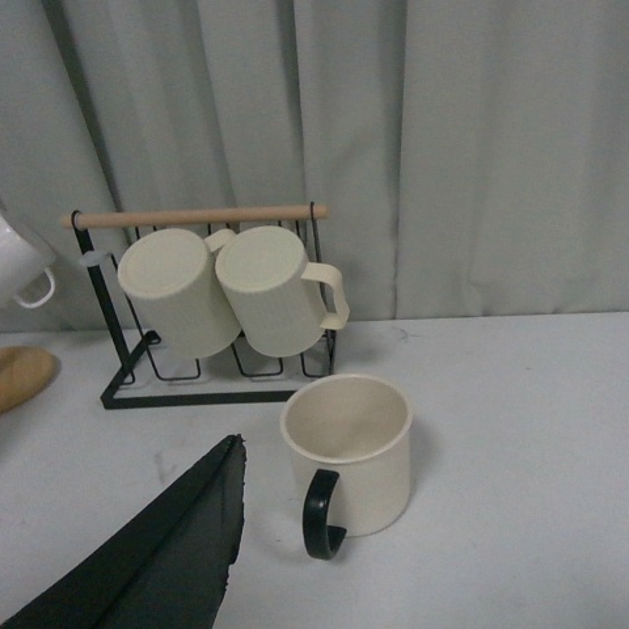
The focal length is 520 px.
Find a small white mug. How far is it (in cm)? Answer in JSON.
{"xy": [9, 254], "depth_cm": 46.6}
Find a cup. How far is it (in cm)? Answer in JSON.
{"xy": [345, 425], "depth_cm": 43.2}
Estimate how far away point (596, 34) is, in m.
0.453
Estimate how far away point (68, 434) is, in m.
0.483
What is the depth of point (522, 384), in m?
0.528
